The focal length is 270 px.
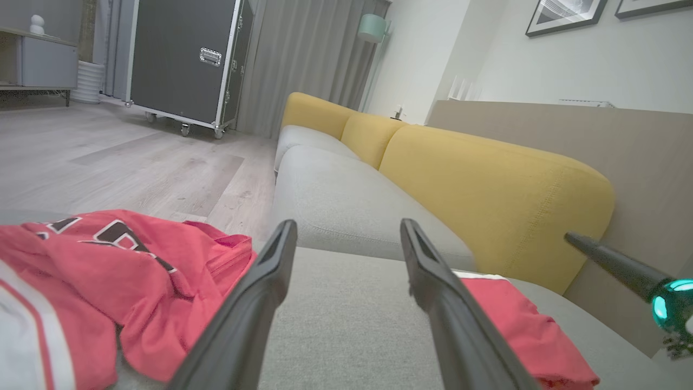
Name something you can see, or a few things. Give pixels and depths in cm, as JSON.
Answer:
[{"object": "black wheeled case", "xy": [184, 60], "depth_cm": 204.8}]

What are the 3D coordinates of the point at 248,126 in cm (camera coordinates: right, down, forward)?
(-124.3, -102.5, 335.2)

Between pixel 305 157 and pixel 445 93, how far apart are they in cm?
122.0

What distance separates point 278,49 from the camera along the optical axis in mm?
3124

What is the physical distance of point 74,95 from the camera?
218.9 centimetres

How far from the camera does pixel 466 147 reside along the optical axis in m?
1.020

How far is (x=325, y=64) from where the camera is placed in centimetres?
329.2

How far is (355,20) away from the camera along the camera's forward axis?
10.510ft

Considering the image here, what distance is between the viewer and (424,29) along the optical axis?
2.199 m

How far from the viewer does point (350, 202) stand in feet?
2.490

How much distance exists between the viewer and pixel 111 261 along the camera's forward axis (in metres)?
0.198

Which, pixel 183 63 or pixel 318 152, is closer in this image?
pixel 318 152

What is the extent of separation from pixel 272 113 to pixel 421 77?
6.587 feet

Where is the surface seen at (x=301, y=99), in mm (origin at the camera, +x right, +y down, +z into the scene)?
(-449, -1061, 2613)

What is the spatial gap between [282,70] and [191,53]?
4.371 feet

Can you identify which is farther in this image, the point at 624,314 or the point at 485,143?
the point at 485,143

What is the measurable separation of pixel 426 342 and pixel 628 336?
2.681 feet

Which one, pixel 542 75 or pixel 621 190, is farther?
pixel 542 75
